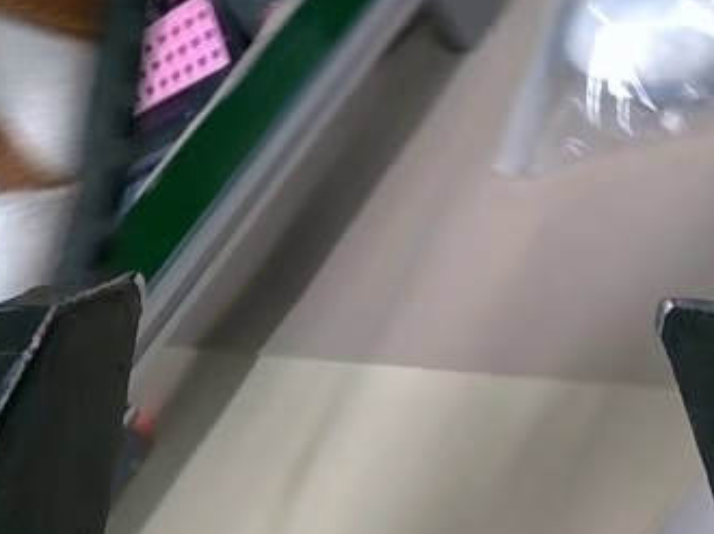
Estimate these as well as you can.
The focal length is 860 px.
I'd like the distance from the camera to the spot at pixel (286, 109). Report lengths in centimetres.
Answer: 43.5 cm.
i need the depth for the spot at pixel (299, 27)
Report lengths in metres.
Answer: 0.501 m.
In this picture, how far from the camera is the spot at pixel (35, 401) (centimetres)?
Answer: 6.9 cm.
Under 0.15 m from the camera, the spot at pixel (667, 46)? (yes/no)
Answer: No.
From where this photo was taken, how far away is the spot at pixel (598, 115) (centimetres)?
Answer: 37.1 cm.
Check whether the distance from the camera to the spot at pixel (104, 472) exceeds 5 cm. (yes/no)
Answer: Yes.
